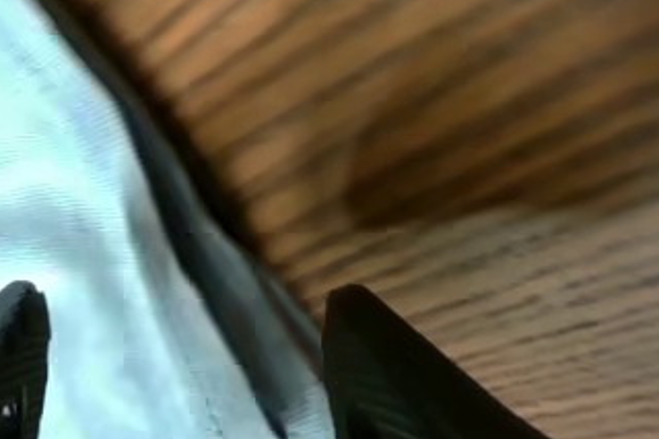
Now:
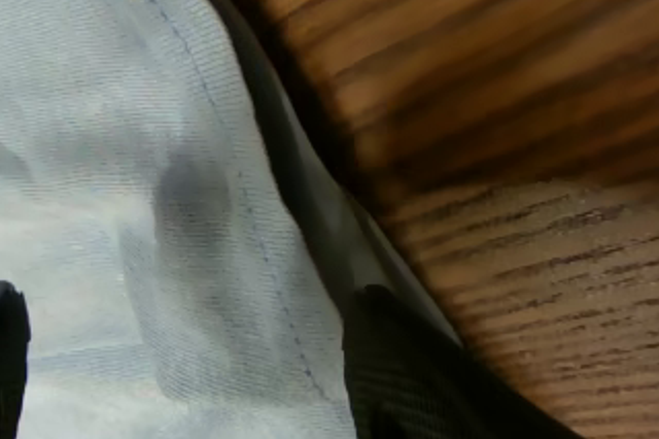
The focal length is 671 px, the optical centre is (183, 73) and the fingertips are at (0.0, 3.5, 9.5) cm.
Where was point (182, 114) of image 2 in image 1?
[86, 192]
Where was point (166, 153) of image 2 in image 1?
[75, 228]
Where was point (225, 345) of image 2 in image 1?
[142, 411]
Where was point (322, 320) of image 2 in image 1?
[228, 381]
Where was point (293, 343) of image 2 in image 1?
[203, 404]
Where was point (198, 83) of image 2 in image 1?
[99, 162]
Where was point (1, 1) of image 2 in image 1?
out of view
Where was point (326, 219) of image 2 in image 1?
[228, 283]
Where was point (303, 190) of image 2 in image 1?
[204, 257]
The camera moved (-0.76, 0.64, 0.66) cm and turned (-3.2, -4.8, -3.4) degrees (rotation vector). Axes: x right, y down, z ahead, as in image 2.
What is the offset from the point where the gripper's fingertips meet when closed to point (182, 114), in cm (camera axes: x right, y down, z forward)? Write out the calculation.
Same point in image 1: (86, 192)
Lens distortion: small
With the camera's turn undone = (86, 192) rotated by (3.2, 4.8, 3.4) degrees = (138, 149)
Disparity in x = 138 - 182 = -44 px
Pixels from centre = 138 - 183 = -45 px
Depth = (focal length * move right - pixels from centre * move ahead) / disparity = (671 * (-0.76) - (-45) * 0.66) / (-44) = (-509.96 - (-29.7)) / (-44) = -480.26 / (-44) = 10.9 cm
Right of the camera = (x - centre x) * depth / focal length = (182 - 183) * 10.9 / 671 = 0.0 cm
Down from the camera = (y - centre y) * depth / focal length = (114 - 73) * 10.9 / 671 = 0.7 cm
Offset = (right, down, depth) - fingertips = (0.0, 0.7, 10.9) - (0.0, 3.5, 9.5) = (0.0, -2.8, 1.4) cm
Is that point where the fingertips would close? no
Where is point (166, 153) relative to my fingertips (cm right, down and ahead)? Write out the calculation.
Same point in image 1: (75, 228)
Lens distortion: small
With the camera's turn undone = (75, 228) rotated by (3.2, 4.8, 3.4) degrees = (125, 183)
Disparity in x = 125 - 166 = -41 px
Pixels from centre = 125 - 183 = -58 px
Depth = (focal length * move right - pixels from centre * move ahead) / disparity = (671 * (-0.76) - (-58) * 0.66) / (-41) = (-509.96 - (-38.28)) / (-41) = -471.68 / (-41) = 11.5 cm
Right of the camera = (x - centre x) * depth / focal length = (166 - 183) * 11.5 / 671 = -0.3 cm
Down from the camera = (y - centre y) * depth / focal length = (153 - 73) * 11.5 / 671 = 1.4 cm
Offset = (right, down, depth) - fingertips = (-0.3, 1.4, 11.5) - (0.0, 3.5, 9.5) = (-0.3, -2.1, 2.0) cm
Is that point where the fingertips would close? no
